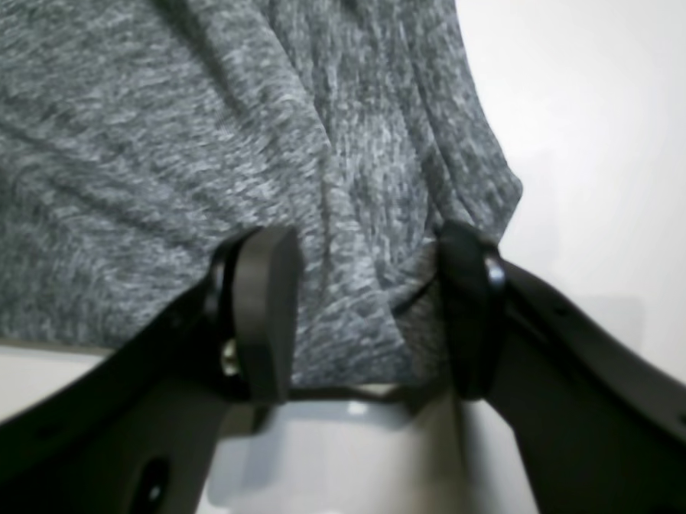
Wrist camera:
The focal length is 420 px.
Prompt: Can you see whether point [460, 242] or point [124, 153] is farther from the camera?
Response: point [124, 153]

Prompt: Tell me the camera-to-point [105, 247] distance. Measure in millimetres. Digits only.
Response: 120

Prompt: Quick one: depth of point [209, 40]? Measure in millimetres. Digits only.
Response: 124

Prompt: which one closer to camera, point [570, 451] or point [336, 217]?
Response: point [570, 451]

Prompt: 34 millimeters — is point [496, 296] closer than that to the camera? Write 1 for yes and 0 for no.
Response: 0

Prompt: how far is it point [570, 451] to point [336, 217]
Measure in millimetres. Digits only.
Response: 74

